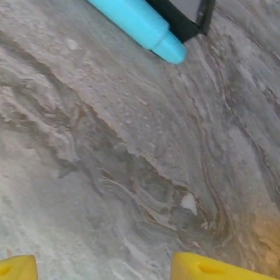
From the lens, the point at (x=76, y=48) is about 277 millimeters away.
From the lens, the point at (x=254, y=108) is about 438 millimeters away.
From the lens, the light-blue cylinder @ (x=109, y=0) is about 285 millimeters away.
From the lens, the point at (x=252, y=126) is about 421 millimeters away.
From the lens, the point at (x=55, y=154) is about 236 millimeters away.
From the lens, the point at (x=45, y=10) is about 267 millimeters away.
